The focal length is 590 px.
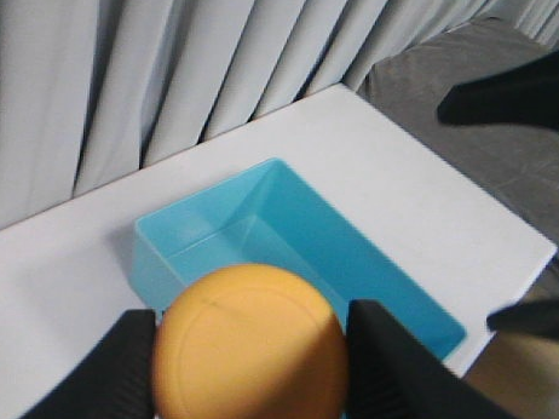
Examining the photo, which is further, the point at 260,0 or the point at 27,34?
the point at 260,0

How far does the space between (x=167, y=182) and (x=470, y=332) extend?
18.25 inches

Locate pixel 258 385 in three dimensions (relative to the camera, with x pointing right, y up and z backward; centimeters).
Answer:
(-0.4, -3.1, -10.5)

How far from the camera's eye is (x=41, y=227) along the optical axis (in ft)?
2.325

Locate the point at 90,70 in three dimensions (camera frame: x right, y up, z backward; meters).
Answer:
(-0.192, 0.140, -0.596)

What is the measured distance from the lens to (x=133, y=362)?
9.9 centimetres

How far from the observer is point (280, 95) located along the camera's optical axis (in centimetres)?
99.5

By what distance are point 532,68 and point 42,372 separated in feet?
1.783

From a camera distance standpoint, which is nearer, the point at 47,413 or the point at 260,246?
the point at 47,413

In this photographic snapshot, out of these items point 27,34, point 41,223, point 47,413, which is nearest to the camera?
point 47,413

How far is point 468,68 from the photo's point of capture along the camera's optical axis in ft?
4.520

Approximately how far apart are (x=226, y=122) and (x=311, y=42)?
0.599ft

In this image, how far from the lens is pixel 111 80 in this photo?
635 mm

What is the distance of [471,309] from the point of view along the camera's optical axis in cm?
85.2

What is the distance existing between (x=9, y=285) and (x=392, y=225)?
543 millimetres

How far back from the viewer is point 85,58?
0.569 meters

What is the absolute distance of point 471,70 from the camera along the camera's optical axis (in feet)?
4.521

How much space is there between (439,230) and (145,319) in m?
0.883

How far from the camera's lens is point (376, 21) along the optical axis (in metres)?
1.105

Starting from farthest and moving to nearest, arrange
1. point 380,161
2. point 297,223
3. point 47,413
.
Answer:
point 380,161 → point 297,223 → point 47,413

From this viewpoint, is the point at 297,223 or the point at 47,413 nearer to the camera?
the point at 47,413

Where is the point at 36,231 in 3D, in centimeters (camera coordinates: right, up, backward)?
(-28.8, -2.6, -70.2)

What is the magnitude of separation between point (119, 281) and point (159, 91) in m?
0.247
